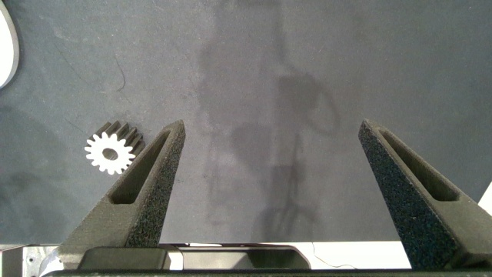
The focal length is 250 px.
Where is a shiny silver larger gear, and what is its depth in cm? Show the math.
Location: (115, 145)
Opposite edges: (95, 165), (132, 128)
Size in pixels = √((132 − 95)² + (165 − 128)²) = 52 px
True size ≈ 5.4 cm
Depth = focal length × true size / size in pixels = 250 × 5.4 / 52 = 26.0 cm
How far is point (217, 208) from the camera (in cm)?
33.5
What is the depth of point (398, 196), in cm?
9.3
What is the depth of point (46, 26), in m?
0.227
